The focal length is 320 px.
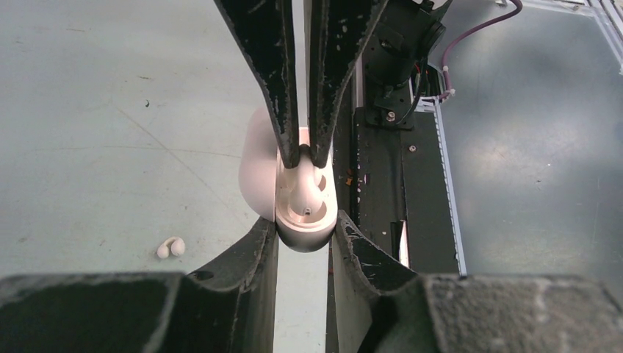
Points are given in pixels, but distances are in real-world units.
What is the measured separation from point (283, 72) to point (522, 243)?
0.43 m

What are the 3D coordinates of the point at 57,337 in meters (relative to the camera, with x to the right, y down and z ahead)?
(-0.025, 0.015, 0.030)

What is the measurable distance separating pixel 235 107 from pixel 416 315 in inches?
16.82

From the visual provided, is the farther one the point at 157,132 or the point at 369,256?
the point at 157,132

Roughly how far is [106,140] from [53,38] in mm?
201

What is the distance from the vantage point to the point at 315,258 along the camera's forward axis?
355 mm

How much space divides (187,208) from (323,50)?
0.33 metres

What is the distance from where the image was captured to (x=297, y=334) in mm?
317

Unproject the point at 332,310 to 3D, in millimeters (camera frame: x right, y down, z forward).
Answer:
(20, 140, 332)

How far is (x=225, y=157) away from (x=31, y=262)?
0.22 m

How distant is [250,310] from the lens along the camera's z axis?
68 millimetres

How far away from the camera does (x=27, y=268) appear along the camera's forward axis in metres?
0.31

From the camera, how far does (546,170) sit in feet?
1.48

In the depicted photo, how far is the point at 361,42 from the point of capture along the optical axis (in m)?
0.07

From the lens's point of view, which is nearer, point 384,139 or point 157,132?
point 157,132

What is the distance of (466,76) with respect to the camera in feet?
1.70

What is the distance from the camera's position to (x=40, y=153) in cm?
36.8

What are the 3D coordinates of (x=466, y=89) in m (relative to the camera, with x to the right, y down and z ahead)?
(0.246, -0.141, 0.505)

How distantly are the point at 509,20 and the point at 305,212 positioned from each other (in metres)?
0.70

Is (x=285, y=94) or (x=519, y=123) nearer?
(x=285, y=94)

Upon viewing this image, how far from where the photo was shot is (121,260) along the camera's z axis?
326mm

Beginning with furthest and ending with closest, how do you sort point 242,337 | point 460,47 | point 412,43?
point 460,47
point 412,43
point 242,337

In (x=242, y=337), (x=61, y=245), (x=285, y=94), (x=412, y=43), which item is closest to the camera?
(x=242, y=337)
